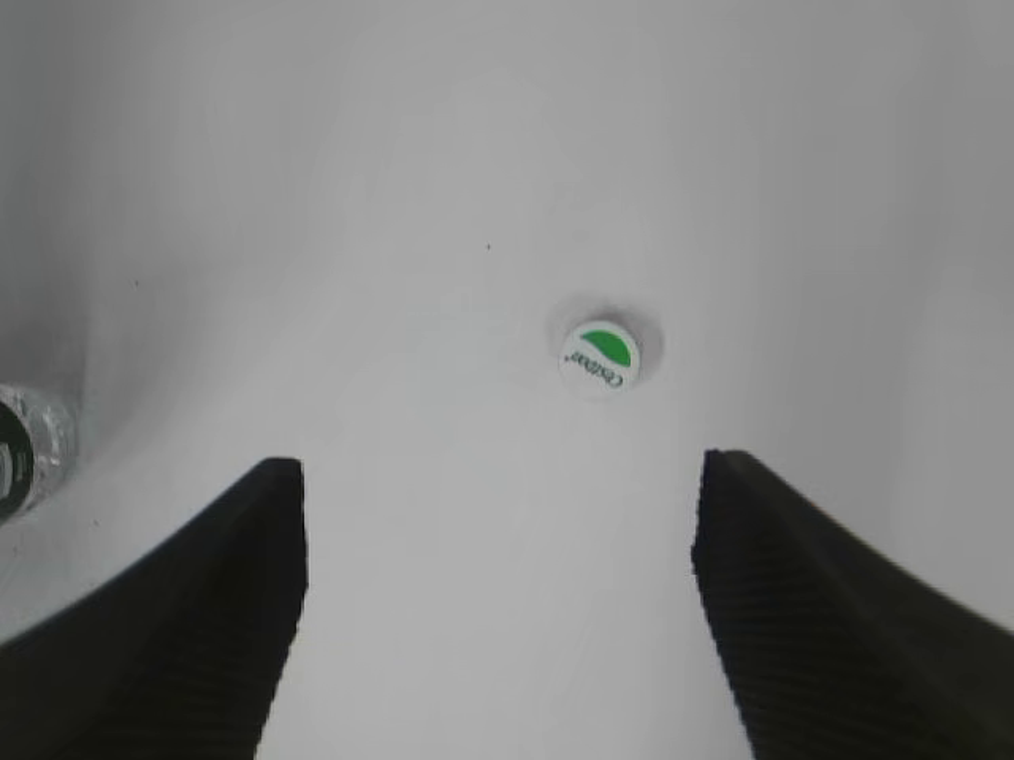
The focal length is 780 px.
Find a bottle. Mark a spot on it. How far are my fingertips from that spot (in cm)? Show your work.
Where the fingertips would meet: pixel (503, 513), depth ≈ 12.1 cm
Bottle: pixel (37, 420), depth ≈ 32.6 cm
Forward = object depth - fingertip depth = 32.6 - 12.1 = 20.5 cm
Right of the fingertips ≈ -19.6 cm
Down from the fingertips ≈ 0.3 cm
Total distance = √(forward² + right² + down²) = √(20.5² + (-19.6)² + 0.3²) = 28.4 cm
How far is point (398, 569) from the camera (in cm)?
32.1
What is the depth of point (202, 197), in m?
0.319
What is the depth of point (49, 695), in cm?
6.4
